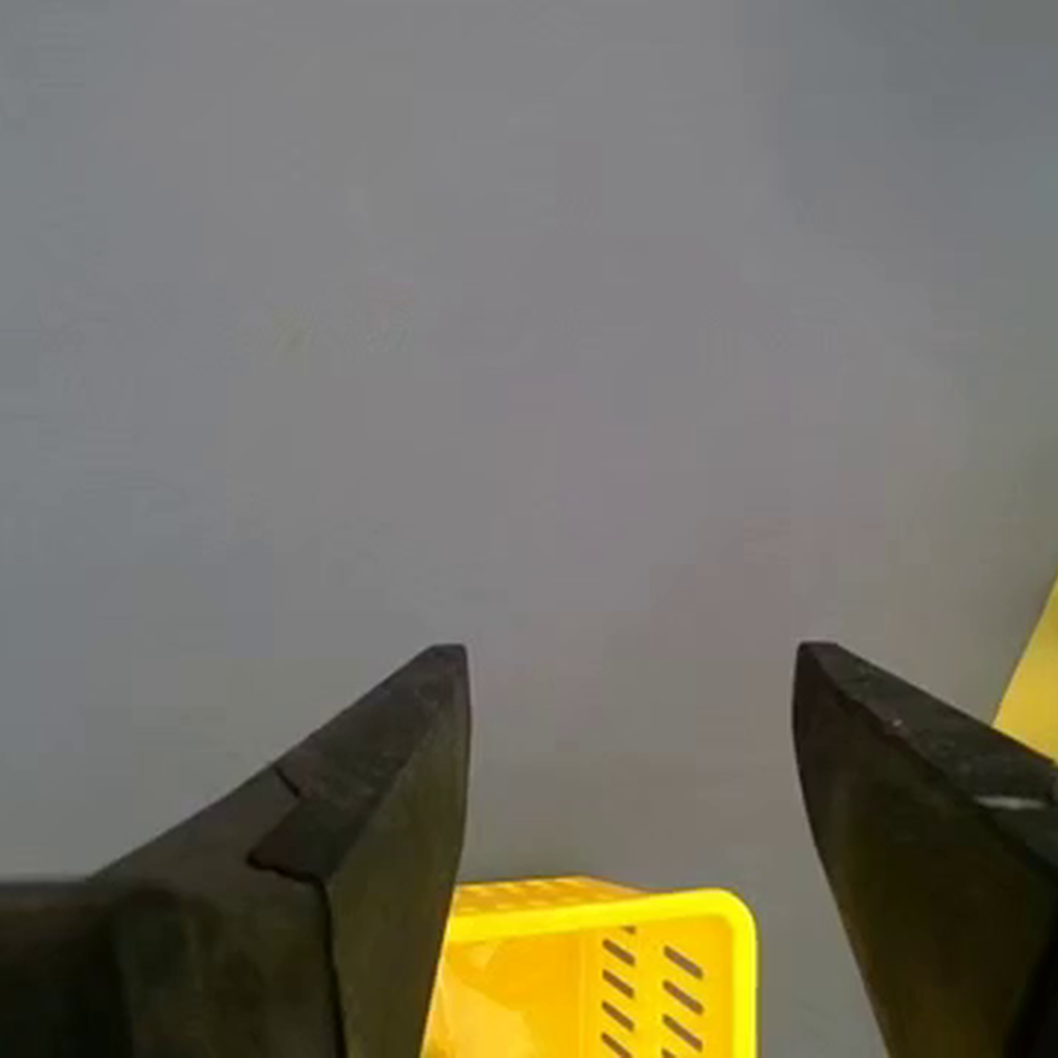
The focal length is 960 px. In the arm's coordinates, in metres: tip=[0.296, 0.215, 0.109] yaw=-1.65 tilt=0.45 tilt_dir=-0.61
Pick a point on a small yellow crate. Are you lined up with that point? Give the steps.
Small yellow crate: pixel (592, 968)
Spot straight below the gripper: (480, 616)
Gap right in the image ≈ 0.026 m
Gap up in the image ≈ -0.082 m
Image right, in the arm's axes = (cos(yaw), sin(yaw)) = (cos(-1.65), sin(-1.65)) = (-0.079, -0.997)
Image up, in the arm's axes = (-sin(yaw), cos(yaw)) = (0.997, -0.079)
Move = gap right × image right + gap up × image up = 0.026 × (-0.079, -0.997) + (-0.082) × (0.997, -0.079) = (-0.084, -0.019) m
Goal = tip + move = (0.296, 0.215) + (-0.084, -0.019) = (0.212, 0.196) m
Length of the move = √((-0.084)² + (-0.019)²) = 0.086 m
Lined up (within 0.02 m)? 0.086 ≥ 0.02, so no
